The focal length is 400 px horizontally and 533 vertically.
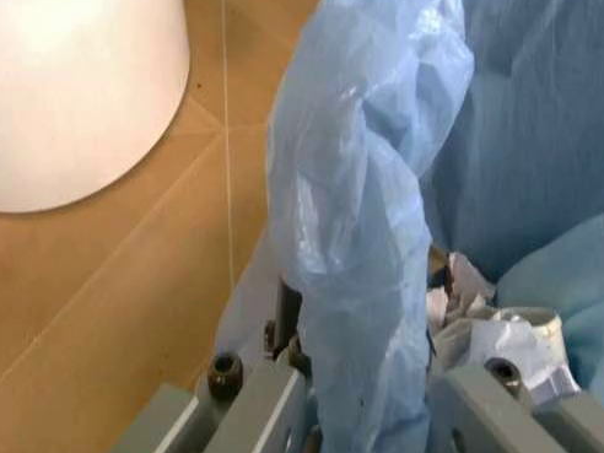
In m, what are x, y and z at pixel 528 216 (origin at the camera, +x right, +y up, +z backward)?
(0.113, 0.004, -0.197)

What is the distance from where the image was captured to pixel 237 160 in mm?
493

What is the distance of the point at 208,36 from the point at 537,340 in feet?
1.739

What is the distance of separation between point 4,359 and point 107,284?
10.6 centimetres

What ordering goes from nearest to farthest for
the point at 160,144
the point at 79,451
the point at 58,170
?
the point at 79,451 < the point at 58,170 < the point at 160,144

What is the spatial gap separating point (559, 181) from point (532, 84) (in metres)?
0.037

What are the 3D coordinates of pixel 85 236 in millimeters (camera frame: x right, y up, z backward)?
(-240, -8, -440)

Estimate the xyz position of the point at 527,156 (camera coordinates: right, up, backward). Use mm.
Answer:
(107, 25, -189)

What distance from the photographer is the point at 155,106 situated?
1.502ft

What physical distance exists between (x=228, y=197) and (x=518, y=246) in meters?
0.336

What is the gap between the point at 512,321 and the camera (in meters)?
0.165

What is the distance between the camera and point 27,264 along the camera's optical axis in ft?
1.388

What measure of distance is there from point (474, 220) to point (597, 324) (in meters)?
0.067

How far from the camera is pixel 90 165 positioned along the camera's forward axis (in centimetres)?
42.6

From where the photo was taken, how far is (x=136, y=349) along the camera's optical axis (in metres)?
0.396

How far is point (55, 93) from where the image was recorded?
0.358 metres

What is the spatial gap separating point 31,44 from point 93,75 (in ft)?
0.182

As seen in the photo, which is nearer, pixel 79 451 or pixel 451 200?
pixel 451 200

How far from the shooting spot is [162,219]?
17.92 inches

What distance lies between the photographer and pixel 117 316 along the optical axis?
40.8 cm

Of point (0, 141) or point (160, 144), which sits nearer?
point (0, 141)

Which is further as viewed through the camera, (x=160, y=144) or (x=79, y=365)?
(x=160, y=144)

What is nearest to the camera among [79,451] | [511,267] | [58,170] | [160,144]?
[511,267]
